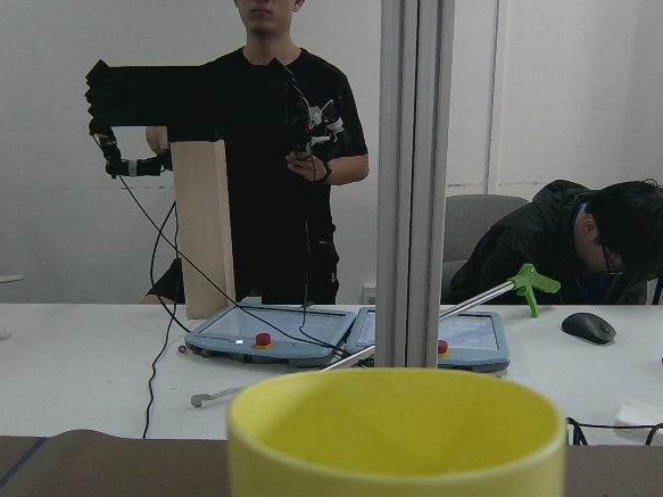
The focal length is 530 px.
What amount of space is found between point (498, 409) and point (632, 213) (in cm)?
123.1

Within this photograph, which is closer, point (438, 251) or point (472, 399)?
point (472, 399)

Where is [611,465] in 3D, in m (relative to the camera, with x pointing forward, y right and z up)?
(0.530, 0.285, -0.222)

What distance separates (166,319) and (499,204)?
135.8 centimetres

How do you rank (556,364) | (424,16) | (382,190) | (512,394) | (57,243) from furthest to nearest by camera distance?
(57,243)
(556,364)
(382,190)
(424,16)
(512,394)

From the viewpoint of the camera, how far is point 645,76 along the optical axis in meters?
2.36

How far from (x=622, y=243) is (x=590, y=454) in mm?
790

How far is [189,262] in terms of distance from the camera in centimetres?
117.3

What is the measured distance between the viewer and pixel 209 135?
3.632 ft

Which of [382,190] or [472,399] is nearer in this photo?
[472,399]

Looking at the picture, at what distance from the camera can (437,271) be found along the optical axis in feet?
1.60

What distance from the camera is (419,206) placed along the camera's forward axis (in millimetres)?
472

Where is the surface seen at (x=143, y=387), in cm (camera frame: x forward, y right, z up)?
(91.2, -32.2, -23.8)

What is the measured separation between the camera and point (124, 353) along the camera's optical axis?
1.04 meters

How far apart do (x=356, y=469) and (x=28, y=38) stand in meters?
2.73

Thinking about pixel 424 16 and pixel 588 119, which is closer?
pixel 424 16

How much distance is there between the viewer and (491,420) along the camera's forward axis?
13.2 centimetres

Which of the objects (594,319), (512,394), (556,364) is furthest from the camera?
(594,319)

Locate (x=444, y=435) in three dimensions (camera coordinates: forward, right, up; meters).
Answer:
(0.141, 0.030, -0.050)

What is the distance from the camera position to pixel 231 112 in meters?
1.09

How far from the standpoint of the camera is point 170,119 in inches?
43.38

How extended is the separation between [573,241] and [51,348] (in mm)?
1231

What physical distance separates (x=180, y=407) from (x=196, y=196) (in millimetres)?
471
